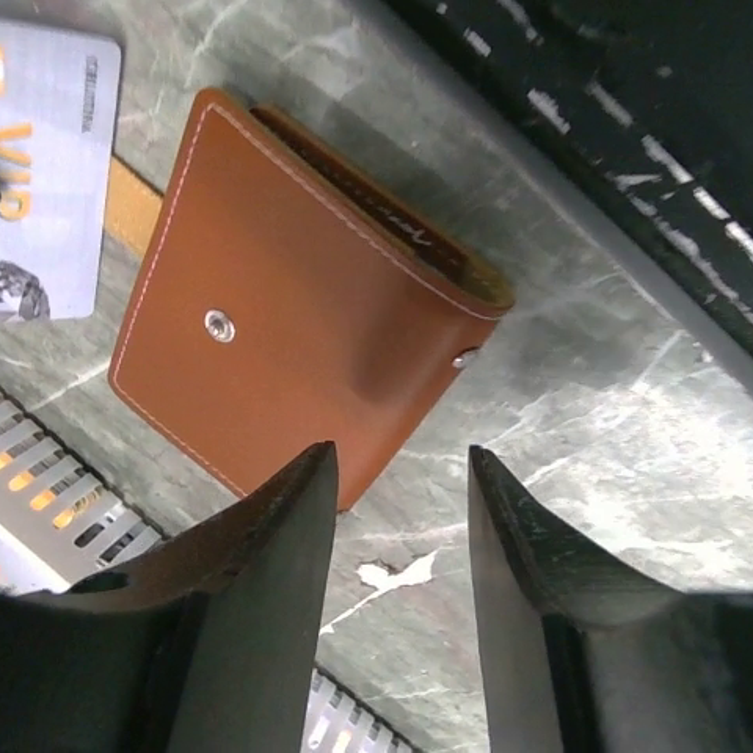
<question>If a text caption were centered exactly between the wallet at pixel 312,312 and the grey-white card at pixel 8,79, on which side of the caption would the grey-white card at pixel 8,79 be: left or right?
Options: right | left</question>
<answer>left</answer>
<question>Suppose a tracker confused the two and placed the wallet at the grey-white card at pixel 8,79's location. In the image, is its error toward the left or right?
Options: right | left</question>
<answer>left</answer>
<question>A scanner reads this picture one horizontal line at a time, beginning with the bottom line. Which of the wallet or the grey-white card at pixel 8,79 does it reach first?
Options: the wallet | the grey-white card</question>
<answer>the wallet</answer>
